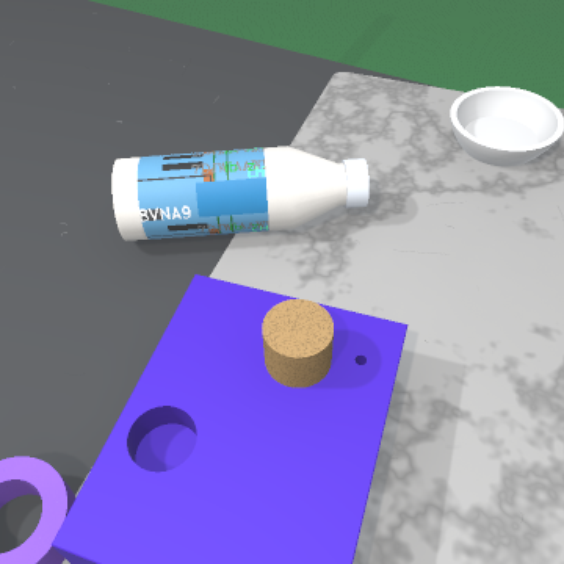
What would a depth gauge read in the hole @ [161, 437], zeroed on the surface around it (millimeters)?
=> 18
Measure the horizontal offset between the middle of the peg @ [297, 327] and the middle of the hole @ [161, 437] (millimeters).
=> 71
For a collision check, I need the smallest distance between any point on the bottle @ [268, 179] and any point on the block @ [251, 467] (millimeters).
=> 51
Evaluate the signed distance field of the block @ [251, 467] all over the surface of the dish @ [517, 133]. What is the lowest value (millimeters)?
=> 172
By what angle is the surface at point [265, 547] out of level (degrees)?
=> 0
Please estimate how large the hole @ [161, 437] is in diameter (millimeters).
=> 30
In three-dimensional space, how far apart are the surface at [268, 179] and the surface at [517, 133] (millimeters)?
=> 202
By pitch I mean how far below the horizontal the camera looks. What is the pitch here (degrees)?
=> 50
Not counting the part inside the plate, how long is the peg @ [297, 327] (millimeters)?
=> 25
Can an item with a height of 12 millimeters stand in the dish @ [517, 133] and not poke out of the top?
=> Yes.
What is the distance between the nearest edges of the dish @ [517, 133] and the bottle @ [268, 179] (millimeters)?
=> 80
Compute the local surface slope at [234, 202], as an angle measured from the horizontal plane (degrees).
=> 63
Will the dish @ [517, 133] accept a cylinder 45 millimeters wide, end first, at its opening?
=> Yes.
